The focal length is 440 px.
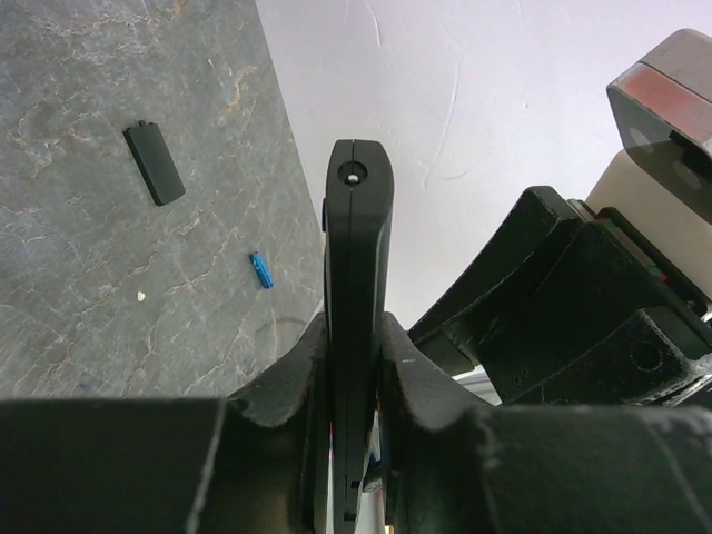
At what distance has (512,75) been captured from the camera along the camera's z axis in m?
0.668

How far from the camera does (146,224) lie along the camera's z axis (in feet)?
0.988

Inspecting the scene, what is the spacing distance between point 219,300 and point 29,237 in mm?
174

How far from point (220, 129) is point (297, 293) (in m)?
0.225

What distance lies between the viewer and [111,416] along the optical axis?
3.3 cm

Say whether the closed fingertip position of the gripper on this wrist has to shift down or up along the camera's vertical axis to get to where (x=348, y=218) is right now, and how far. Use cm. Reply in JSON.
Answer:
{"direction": "up", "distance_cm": 2.8}

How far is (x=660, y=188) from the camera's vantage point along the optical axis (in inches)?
5.61

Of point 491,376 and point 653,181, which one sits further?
point 491,376

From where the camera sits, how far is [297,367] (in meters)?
0.098

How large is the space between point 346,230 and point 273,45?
70.4 cm

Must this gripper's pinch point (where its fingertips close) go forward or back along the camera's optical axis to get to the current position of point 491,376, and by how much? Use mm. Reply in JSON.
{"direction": "forward", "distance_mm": 58}

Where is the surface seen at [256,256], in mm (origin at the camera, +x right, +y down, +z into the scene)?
(-111, -12, 455)

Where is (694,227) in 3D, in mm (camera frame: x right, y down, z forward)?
(104, -13, 135)

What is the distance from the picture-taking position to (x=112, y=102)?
291 mm

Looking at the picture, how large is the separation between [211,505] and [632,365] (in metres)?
0.129

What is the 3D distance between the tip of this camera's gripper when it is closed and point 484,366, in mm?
92

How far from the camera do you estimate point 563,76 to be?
66.0 centimetres

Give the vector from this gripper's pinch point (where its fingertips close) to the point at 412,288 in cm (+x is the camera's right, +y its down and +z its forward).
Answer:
(9.3, 1.9, 65.9)

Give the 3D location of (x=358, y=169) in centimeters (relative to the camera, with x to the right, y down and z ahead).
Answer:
(-0.1, -1.9, 8.4)

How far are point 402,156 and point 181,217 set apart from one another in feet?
1.496

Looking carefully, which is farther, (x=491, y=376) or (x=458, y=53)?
(x=458, y=53)

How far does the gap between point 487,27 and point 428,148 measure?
7.69 inches

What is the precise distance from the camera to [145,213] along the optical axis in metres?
0.302

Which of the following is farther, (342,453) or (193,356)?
(193,356)

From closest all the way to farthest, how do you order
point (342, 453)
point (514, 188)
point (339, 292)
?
point (339, 292)
point (342, 453)
point (514, 188)

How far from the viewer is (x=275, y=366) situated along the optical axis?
3.91 inches

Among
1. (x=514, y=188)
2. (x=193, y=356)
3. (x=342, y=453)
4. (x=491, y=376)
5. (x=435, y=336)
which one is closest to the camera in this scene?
(x=342, y=453)
